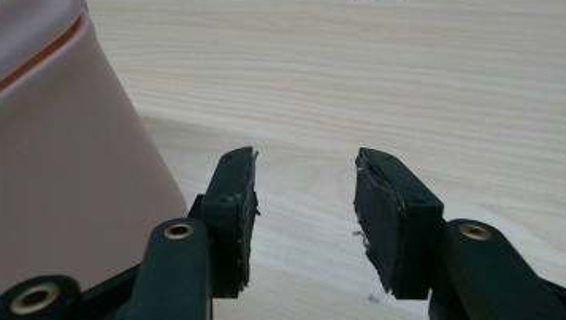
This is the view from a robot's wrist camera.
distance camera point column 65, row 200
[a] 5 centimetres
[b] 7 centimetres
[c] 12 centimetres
c
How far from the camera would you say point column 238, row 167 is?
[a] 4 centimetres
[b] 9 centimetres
b
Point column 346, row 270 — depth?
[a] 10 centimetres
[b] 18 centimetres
b
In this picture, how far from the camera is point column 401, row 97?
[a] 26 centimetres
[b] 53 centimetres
a
